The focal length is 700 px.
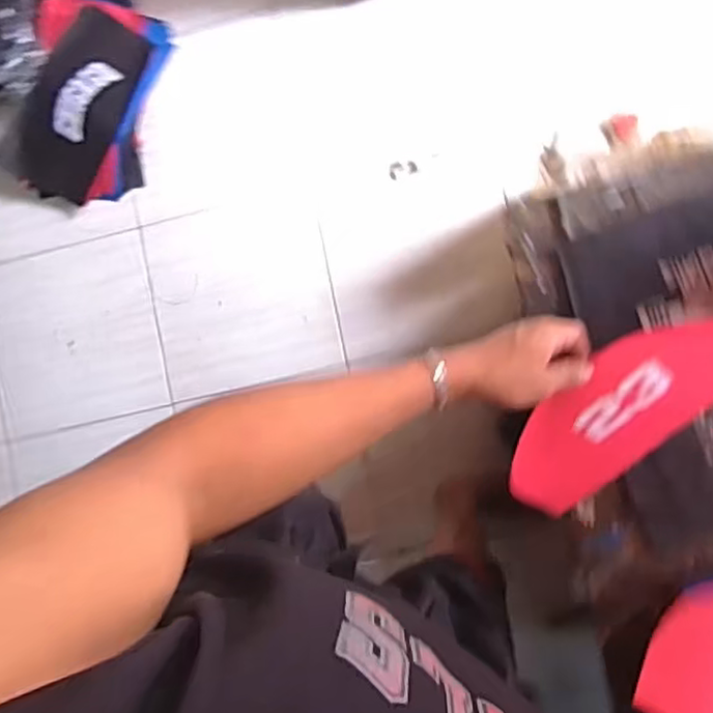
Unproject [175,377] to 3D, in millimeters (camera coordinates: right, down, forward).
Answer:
(-387, 43, 1616)

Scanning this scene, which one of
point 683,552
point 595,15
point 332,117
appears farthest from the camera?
point 332,117

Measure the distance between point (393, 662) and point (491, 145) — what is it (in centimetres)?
132.0

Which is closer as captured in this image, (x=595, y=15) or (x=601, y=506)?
(x=601, y=506)

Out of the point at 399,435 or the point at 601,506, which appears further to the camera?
the point at 399,435

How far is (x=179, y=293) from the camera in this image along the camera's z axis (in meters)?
1.631

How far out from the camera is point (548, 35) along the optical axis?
140.2cm

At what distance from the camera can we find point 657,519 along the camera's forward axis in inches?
29.39

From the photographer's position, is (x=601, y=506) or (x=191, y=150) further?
(x=191, y=150)

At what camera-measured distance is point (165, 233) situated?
1.645 metres

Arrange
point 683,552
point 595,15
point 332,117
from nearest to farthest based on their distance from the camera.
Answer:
1. point 683,552
2. point 595,15
3. point 332,117

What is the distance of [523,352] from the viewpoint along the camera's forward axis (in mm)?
526

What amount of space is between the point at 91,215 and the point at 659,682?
151.0 centimetres

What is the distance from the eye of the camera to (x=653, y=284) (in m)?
0.757

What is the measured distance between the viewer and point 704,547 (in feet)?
2.391

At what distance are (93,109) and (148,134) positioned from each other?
118 millimetres

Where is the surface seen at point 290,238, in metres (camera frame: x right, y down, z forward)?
(-0.135, -0.261, 1.553)

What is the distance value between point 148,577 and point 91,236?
1.524m

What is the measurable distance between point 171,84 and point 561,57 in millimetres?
872

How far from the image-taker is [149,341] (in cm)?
163.4

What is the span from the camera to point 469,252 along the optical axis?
1.397 m

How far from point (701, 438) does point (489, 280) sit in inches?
27.20

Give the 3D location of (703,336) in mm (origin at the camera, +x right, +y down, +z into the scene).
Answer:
(367, -22, 691)
